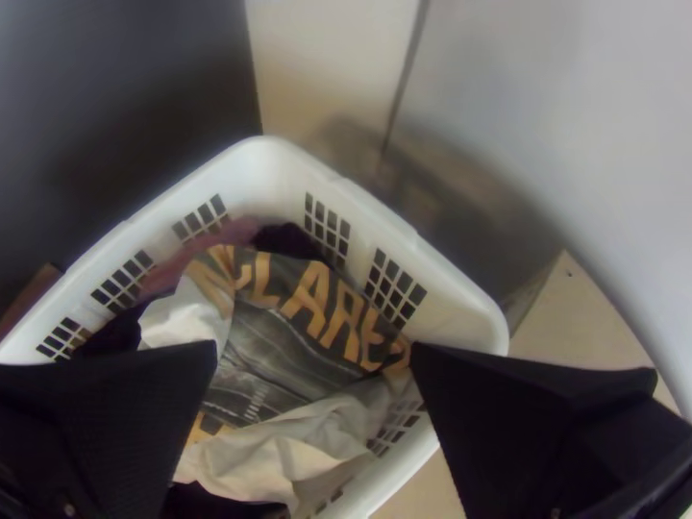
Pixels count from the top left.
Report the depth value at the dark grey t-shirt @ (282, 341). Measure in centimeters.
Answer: About 35.1 centimeters from the camera.
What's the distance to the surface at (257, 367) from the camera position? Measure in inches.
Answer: 12.9 inches from the camera.
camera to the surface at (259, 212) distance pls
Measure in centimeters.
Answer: Estimated at 47.9 centimeters.
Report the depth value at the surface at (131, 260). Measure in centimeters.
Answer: I'd estimate 36.7 centimeters.
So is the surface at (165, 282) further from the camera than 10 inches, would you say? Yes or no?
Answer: yes
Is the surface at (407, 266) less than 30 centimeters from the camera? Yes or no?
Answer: no
